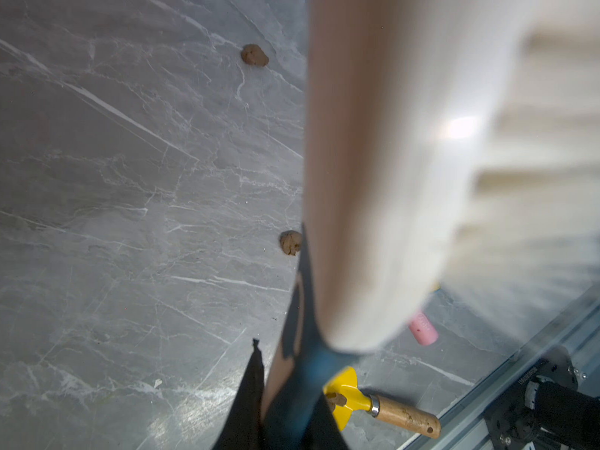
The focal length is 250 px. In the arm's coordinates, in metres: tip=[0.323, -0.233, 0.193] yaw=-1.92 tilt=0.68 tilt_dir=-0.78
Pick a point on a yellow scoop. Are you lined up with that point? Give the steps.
Yellow scoop: at (344, 389)
Spot straight below the gripper: (226, 297)
Offset right in the picture ≈ 0.134 m
Offset up in the picture ≈ -0.099 m
Picture right, in the arm's axes = (cos(yaw), sin(yaw)) = (cos(-1.92), sin(-1.92)) = (-0.342, -0.940)
Picture up, in the arm's axes = (-sin(yaw), cos(yaw)) = (0.940, -0.342)
Move = offset right × picture right + offset up × picture up = 0.134 × (-0.342, -0.940) + (-0.099) × (0.940, -0.342) = (-0.139, -0.092) m
New position = tip + move = (0.323, -0.233) + (-0.139, -0.092) = (0.184, -0.325) m
Length of the move = √((-0.139)² + (-0.092)²) = 0.167 m
Lined up (within 0.02 m)? 0.167 ≥ 0.02, so no
